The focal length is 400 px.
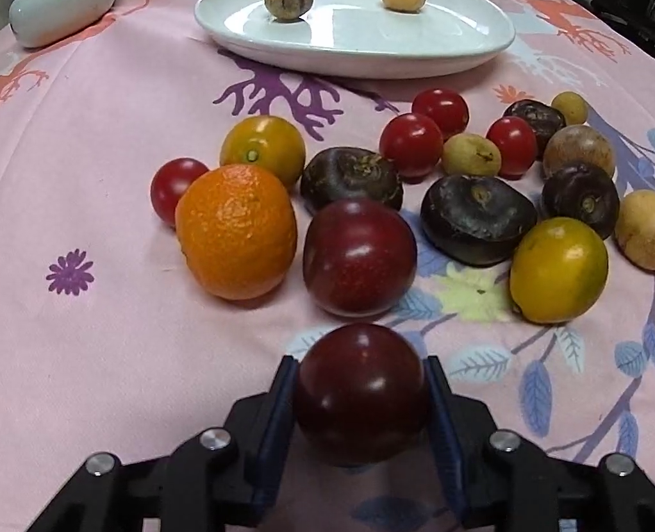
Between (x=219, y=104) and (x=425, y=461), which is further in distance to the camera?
(x=219, y=104)

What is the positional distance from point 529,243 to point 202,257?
11.3 centimetres

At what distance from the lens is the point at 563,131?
16.3 centimetres

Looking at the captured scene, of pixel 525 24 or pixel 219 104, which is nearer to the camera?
pixel 219 104

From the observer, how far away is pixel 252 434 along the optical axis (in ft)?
0.27

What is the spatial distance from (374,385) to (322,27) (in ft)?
0.92

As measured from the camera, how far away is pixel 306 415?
0.316 feet

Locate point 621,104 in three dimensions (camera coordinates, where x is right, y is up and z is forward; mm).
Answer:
(248, 139, 245)

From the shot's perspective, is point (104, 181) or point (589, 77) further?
point (589, 77)

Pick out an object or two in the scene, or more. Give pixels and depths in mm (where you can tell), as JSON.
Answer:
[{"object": "dark red plum", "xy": [359, 391], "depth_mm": 92}, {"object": "white oval plate", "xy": [359, 64], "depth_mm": 193}, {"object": "pale lidded jar", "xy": [61, 3]}]

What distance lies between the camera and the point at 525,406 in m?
0.12

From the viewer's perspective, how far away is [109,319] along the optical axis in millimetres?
136

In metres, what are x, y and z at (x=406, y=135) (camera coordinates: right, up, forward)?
(0.034, 0.058, 0.166)

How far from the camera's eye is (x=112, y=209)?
6.62 inches

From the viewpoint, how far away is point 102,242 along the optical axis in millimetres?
157

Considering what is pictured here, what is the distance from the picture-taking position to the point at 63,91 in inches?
9.03

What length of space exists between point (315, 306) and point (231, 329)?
3.1 centimetres

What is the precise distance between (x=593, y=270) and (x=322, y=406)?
104 mm
